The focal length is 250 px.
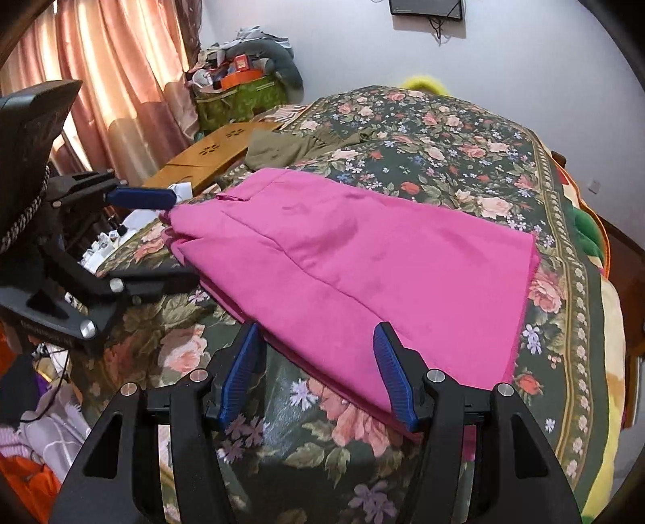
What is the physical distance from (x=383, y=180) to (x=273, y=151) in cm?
32.6

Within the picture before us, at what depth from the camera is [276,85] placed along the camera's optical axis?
55.78 inches

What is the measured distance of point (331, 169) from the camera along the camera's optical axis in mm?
361

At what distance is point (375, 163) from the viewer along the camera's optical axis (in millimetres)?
362

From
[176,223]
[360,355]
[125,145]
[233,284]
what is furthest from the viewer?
[125,145]

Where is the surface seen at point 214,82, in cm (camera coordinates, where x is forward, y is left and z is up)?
(129.9, 72.1, 131.5)

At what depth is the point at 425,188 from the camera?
1.083 ft

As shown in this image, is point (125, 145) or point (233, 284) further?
point (125, 145)

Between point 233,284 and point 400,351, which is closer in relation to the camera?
point 400,351

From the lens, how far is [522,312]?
0.16 meters

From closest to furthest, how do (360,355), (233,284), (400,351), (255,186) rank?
(400,351) → (360,355) → (233,284) → (255,186)

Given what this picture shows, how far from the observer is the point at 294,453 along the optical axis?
0.290 ft

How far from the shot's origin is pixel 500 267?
18.7 cm

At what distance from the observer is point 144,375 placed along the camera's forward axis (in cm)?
10.9

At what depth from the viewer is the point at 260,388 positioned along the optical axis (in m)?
0.11

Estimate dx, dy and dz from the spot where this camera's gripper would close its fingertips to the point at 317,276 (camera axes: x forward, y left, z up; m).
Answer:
(0.028, 0.000, 0.031)

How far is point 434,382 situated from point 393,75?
1651mm

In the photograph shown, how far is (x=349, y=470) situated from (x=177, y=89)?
85.38 inches

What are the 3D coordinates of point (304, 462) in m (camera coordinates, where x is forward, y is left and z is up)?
(0.085, 0.005, -0.087)

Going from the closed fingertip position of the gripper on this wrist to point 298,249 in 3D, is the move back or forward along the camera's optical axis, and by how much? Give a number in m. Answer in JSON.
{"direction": "forward", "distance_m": 0.038}

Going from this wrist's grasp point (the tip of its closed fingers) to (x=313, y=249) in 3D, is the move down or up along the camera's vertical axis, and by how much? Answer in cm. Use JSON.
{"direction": "up", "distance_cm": 4.9}

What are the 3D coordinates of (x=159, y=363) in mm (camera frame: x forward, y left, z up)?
(116, 90, -56)

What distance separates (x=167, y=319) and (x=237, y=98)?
1649 millimetres

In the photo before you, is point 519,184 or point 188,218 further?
point 519,184

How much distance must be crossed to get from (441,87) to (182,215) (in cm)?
155.9

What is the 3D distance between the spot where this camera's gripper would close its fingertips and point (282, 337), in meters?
0.02
